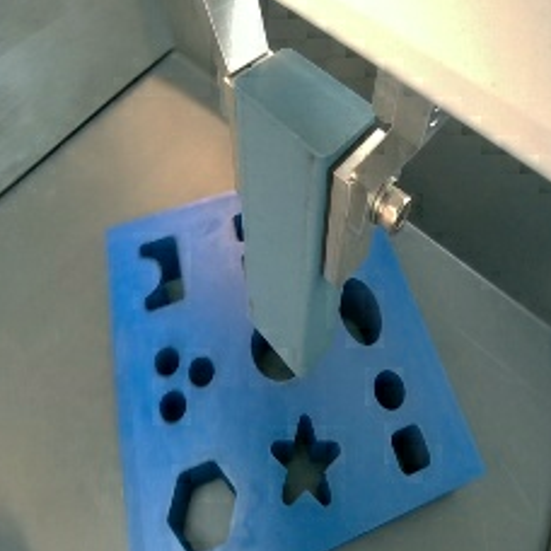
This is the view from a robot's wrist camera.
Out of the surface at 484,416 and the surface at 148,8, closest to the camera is the surface at 484,416.
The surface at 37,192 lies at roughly 16 inches from the camera.
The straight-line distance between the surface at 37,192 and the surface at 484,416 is 18 inches.
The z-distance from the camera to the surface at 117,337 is 11 inches.
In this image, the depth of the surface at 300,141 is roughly 4 inches.
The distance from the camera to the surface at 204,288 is 12 inches.
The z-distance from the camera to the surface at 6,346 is 13 inches.
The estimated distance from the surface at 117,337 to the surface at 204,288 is 3 inches.
